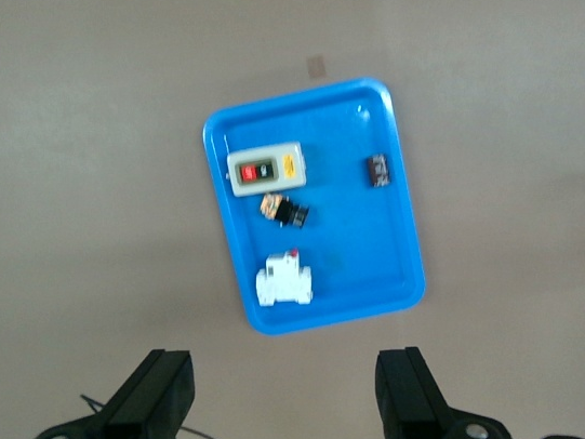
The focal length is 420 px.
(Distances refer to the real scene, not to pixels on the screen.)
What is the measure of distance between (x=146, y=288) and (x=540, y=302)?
601mm

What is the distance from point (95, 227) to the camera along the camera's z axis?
64.3cm

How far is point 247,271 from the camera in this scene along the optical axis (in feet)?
2.00

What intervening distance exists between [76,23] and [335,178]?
42.7cm

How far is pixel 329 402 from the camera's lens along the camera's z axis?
66.6 centimetres

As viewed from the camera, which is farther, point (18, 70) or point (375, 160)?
point (18, 70)

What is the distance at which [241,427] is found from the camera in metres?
0.68

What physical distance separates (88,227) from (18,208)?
10.8 centimetres

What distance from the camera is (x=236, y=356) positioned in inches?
26.10

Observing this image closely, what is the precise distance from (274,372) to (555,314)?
17.41 inches

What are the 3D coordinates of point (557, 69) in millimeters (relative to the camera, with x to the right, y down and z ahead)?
(370, -210, 562)

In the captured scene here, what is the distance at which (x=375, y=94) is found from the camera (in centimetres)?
56.3

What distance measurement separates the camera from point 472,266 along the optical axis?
616 mm

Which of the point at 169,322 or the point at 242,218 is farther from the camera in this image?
the point at 169,322

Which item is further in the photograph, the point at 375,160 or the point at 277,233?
the point at 277,233

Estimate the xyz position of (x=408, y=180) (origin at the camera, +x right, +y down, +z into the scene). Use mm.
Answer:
(168, -57, 601)

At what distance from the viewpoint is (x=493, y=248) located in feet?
2.00

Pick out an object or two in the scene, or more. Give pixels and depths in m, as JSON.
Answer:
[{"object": "blue tray", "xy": [395, 230], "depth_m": 0.612}]
